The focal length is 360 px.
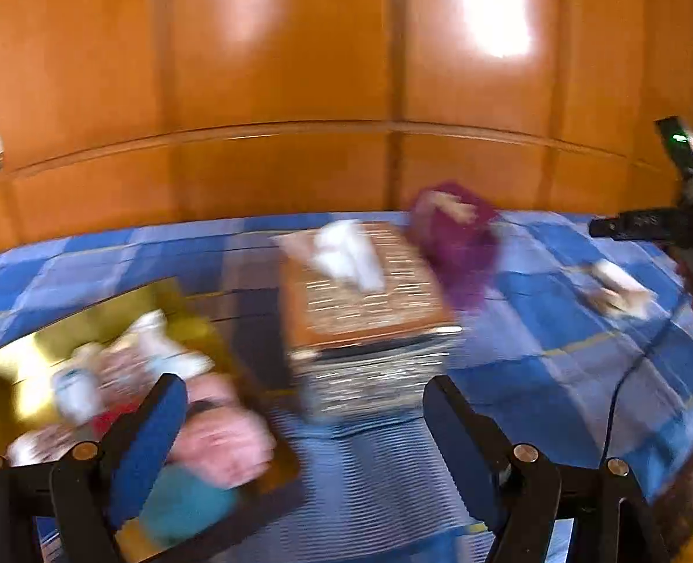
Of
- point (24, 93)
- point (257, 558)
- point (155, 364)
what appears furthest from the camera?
point (24, 93)

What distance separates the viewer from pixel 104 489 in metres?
0.055

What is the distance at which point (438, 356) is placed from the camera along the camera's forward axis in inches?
10.09

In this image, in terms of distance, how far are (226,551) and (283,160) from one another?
55.7 cm

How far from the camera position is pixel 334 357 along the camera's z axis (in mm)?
233

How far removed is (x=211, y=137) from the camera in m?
0.524

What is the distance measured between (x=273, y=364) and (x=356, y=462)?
5.08 inches

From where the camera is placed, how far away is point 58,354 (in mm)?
297

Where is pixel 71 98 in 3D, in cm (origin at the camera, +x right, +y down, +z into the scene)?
(-45.2, -31.5, 40.9)

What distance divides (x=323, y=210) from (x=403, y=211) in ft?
0.521

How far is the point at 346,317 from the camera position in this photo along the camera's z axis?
0.250 m

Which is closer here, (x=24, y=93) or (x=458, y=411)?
(x=458, y=411)

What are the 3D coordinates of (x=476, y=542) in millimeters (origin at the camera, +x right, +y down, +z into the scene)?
(100, 186, 194)

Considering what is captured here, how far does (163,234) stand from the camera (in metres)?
0.535

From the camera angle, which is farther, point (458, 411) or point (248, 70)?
point (248, 70)

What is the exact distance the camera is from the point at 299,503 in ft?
0.726

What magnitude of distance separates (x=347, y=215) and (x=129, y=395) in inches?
18.61

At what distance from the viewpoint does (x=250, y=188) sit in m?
0.592

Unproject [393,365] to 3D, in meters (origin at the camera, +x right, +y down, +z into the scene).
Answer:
(0.034, 0.059, 0.248)

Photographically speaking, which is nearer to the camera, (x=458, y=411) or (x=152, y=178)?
(x=458, y=411)

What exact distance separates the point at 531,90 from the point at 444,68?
21.3 centimetres

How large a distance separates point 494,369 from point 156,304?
0.376 meters

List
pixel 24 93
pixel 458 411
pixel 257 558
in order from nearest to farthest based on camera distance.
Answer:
pixel 458 411
pixel 257 558
pixel 24 93
